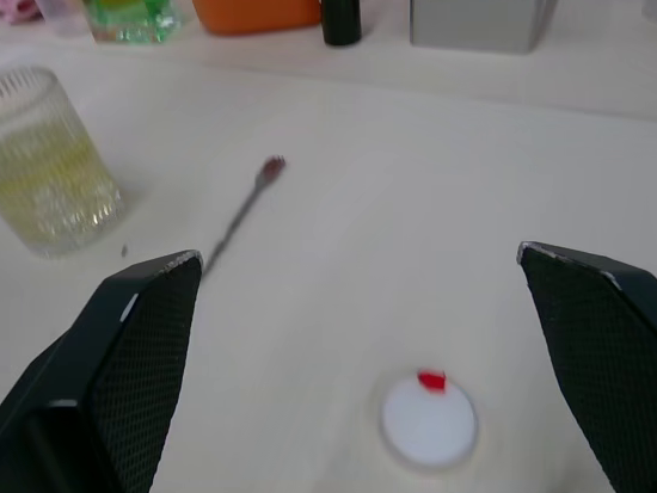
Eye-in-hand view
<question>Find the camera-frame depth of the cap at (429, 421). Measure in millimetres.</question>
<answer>Around 186 mm</answer>
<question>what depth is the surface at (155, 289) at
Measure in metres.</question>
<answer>Around 0.077 m</answer>
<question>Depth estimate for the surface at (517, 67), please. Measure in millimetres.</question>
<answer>Around 386 mm</answer>
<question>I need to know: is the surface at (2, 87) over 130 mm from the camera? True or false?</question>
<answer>True</answer>
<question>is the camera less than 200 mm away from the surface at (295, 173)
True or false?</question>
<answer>False</answer>
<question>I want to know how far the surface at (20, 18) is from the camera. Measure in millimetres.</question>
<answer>Around 594 mm</answer>
